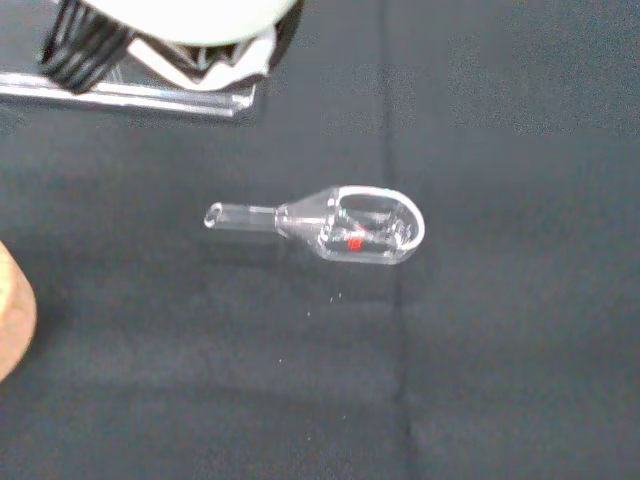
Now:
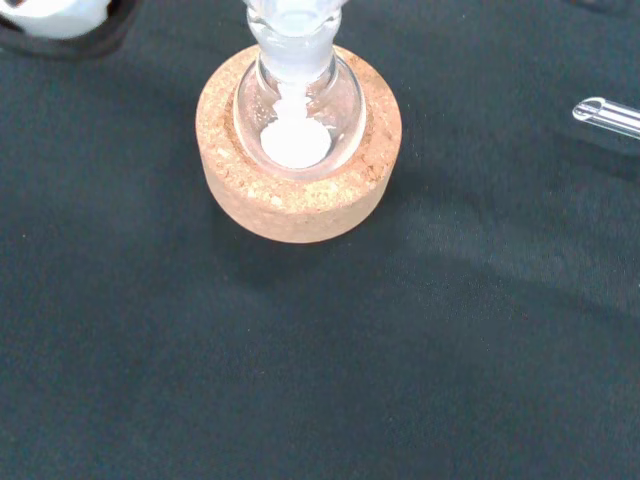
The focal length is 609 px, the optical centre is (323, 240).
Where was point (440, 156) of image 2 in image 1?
[88, 289]
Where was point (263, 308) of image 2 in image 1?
out of view
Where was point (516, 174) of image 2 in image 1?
[162, 288]
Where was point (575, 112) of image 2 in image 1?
[206, 220]
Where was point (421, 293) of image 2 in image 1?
[66, 428]
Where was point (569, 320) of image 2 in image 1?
[212, 413]
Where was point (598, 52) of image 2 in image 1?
[237, 161]
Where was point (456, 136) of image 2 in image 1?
[104, 267]
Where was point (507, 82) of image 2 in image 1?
[153, 206]
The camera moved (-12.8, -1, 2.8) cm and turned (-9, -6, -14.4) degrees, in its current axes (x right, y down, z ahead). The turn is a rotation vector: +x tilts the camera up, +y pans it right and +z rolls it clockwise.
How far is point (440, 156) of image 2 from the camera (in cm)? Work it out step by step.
In image 1: (88, 289)
Lens distortion: small
Without the rotation = (88, 289) rotated by (9, 6, 14.4) degrees = (164, 143)
Shift in x = 164 - 440 = -276 px
Pixels from centre = 164 - 323 = -159 px
Depth = (focal length * move right - pixels from centre * move ahead) / shift = (609 * (-12.8) - (-159) * 2.8) / (-276) = (-7795.2 - (-445.2)) / (-276) = -7350 / (-276) = 26.6 cm
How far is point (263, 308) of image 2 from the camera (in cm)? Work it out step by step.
In image 1: out of view, so can't triangulate
Depth by eye ~ 23.3 cm
